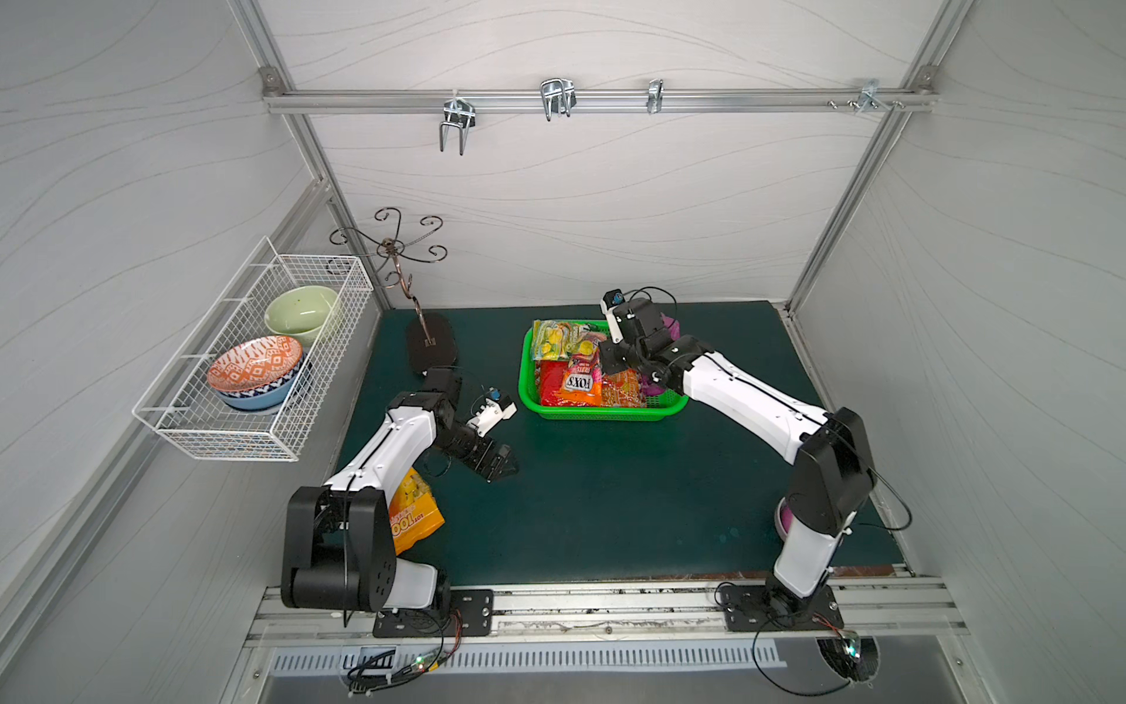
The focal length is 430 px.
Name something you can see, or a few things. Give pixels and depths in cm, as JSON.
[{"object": "orange patterned bowl", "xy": [251, 364], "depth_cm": 64.8}, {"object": "copper wire stand", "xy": [389, 249], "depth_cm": 90.4}, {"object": "blue bowl", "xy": [271, 394], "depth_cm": 58.2}]
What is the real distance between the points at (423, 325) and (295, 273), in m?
0.327
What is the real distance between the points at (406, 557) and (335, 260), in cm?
59.2
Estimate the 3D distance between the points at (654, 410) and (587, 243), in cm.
47.9
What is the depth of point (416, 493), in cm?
84.2
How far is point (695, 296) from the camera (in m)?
1.189
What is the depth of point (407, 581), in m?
0.570
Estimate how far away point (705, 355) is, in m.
0.623
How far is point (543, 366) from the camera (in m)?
1.013
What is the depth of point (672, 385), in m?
0.632
